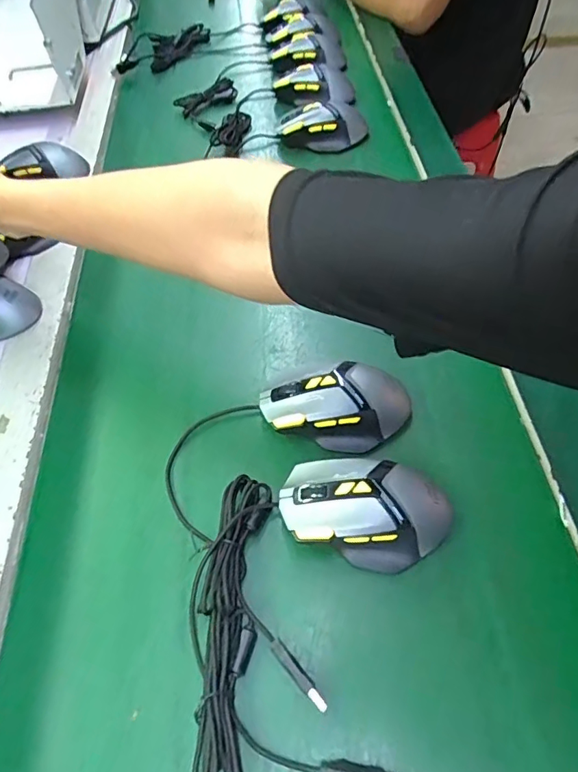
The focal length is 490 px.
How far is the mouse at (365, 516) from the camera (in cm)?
34.5
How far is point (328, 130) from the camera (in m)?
0.627
